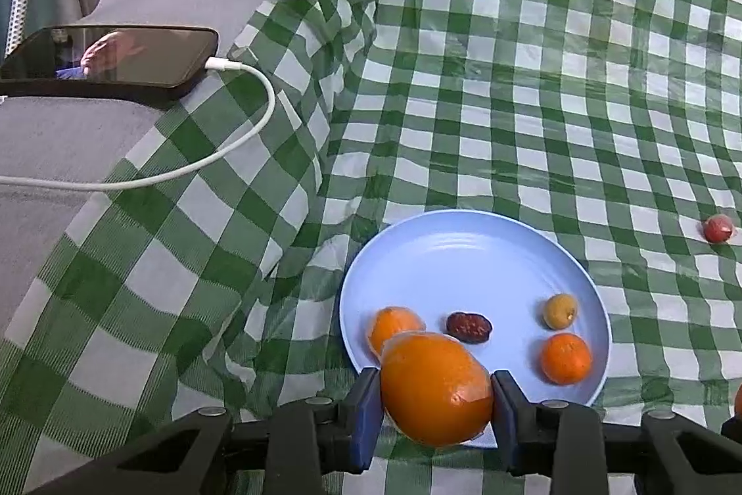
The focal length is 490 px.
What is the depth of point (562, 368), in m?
0.33
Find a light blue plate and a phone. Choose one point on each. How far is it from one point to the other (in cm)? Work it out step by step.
Light blue plate: pixel (440, 263), depth ≈ 38.6 cm
Phone: pixel (104, 62), depth ≈ 23.8 cm
Offset in the image plane ≈ 24.9 cm
Depth offset = 38.6 − 23.8 = 14.8 cm
Straight-line distance = √(offset in the image plane² + depth offset²) = √(24.9² + 14.8²) = 29.0 cm
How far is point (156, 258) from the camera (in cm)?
21.7
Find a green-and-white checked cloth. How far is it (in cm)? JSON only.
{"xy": [604, 35], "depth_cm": 57.0}
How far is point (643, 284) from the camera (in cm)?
41.7
